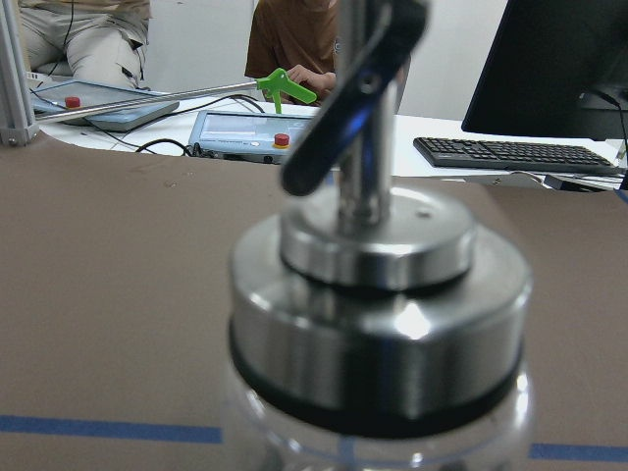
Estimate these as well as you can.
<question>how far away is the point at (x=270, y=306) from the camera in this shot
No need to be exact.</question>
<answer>161 mm.</answer>
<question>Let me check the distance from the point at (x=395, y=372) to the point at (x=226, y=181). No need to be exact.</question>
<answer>428 mm.</answer>
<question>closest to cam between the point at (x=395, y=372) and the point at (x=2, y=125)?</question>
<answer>The point at (x=395, y=372).</answer>
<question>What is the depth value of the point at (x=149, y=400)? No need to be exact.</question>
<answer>269 mm.</answer>
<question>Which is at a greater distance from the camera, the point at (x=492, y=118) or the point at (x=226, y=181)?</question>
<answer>The point at (x=492, y=118).</answer>
